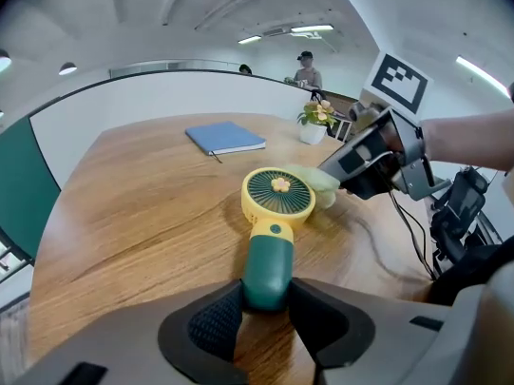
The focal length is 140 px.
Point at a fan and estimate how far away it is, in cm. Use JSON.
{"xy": [277, 201], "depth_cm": 12.6}
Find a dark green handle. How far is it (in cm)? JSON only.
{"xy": [267, 277], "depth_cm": 9.6}
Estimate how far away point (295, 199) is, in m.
0.128
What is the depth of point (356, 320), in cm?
4.4
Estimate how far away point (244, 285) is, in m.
0.095
